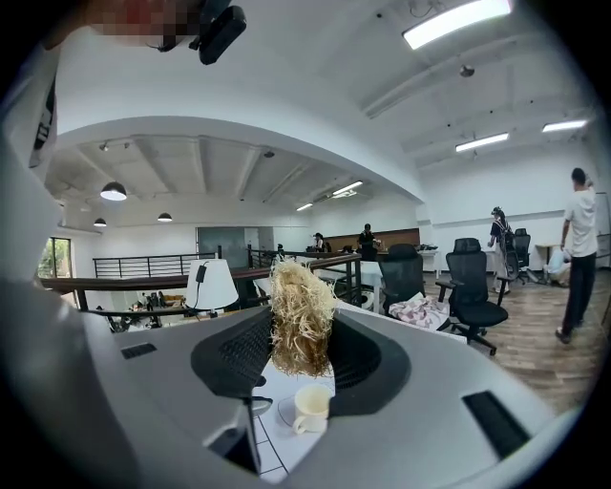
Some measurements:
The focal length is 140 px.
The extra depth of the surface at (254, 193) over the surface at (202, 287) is 5.31 meters.
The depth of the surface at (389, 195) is 4.32 meters.
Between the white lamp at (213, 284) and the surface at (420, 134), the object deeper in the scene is the surface at (420, 134).
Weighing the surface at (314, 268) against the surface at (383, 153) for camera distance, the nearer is the surface at (314, 268).
